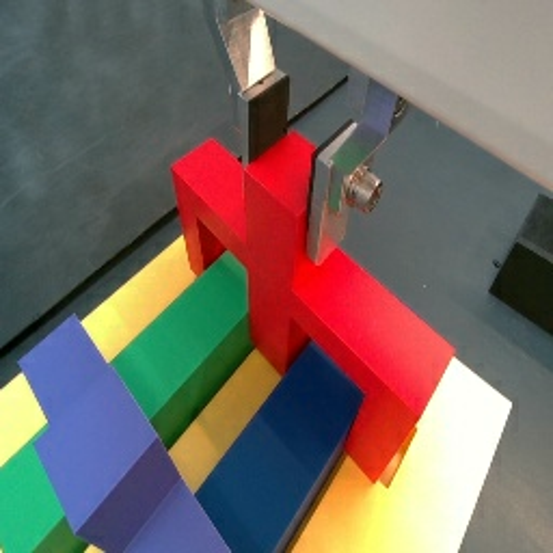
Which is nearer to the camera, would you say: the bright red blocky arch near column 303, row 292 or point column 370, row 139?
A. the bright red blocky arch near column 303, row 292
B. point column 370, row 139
B. point column 370, row 139

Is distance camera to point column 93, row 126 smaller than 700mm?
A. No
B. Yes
B. Yes

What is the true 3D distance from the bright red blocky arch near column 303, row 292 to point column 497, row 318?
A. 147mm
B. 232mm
B. 232mm

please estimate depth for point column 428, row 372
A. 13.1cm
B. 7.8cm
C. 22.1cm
A. 13.1cm

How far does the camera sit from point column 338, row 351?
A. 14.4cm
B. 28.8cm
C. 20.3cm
A. 14.4cm

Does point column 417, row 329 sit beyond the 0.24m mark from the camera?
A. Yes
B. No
B. No

